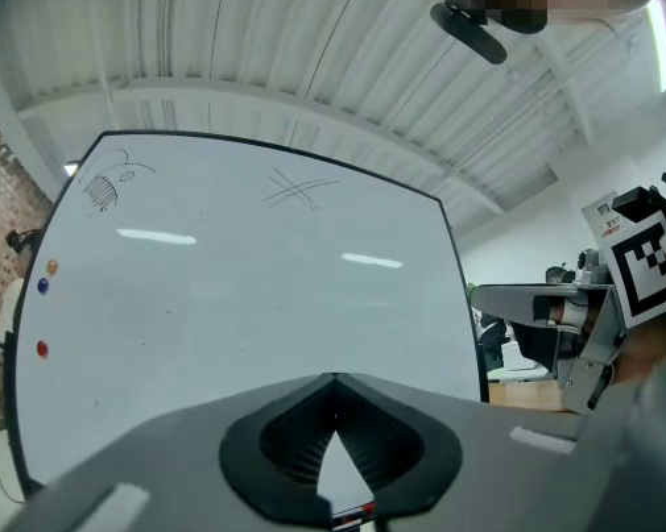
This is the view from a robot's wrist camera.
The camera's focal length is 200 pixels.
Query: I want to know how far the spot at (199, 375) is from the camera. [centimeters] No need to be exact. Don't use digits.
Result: twenty-six centimetres
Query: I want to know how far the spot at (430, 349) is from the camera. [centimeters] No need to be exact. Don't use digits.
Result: forty-five centimetres
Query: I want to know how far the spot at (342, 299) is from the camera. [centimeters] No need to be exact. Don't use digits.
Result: forty-one centimetres
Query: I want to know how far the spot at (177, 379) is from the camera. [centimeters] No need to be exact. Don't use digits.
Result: twenty-four centimetres
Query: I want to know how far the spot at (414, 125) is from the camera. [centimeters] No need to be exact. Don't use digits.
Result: one hundred sixty-nine centimetres
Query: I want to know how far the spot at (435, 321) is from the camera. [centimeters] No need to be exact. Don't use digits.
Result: forty-nine centimetres
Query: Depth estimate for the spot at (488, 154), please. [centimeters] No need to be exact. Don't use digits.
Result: one hundred eighty-nine centimetres
